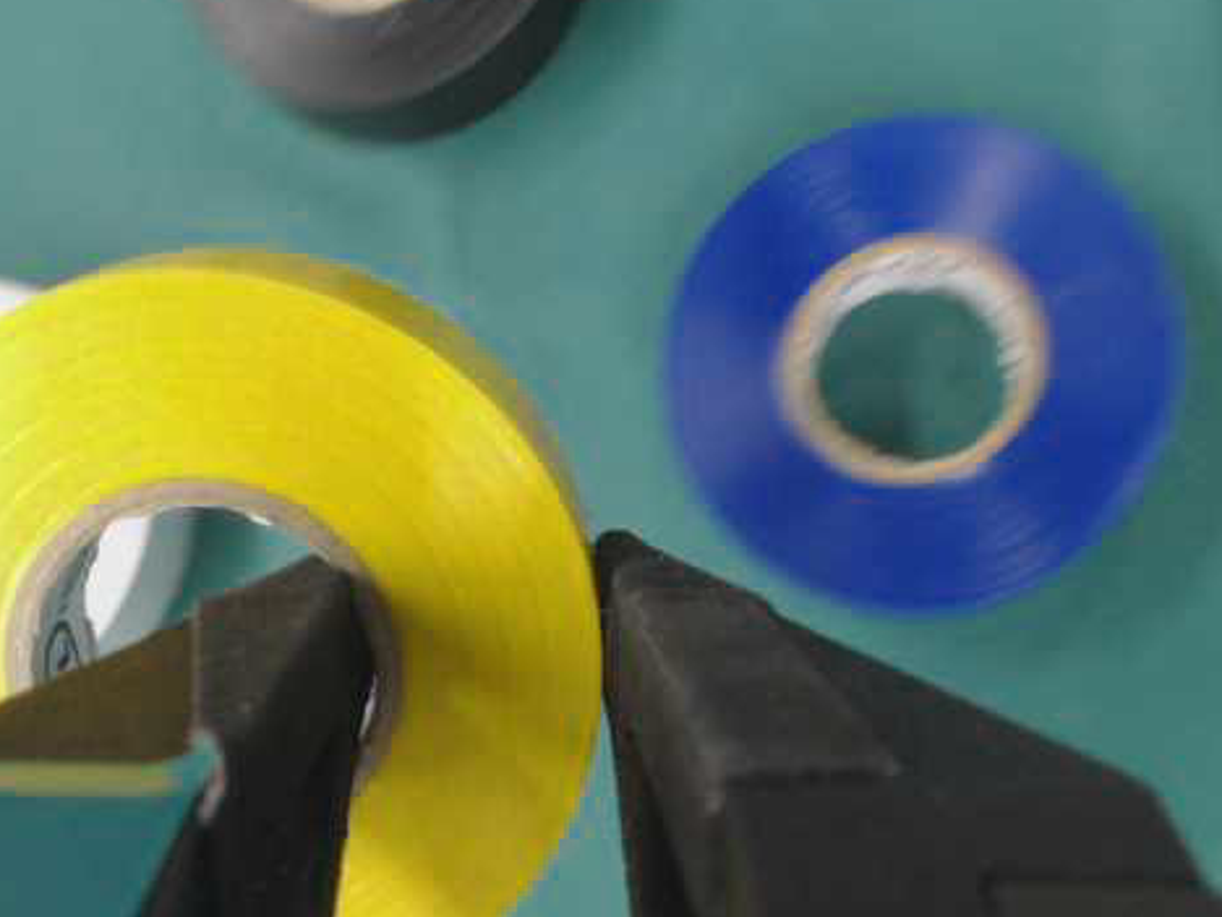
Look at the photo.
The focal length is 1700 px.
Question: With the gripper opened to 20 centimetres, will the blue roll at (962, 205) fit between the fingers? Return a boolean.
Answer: True

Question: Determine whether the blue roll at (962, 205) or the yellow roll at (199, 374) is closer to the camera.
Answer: The yellow roll

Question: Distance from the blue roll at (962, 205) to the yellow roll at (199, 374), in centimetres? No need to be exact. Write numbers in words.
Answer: Fifteen centimetres

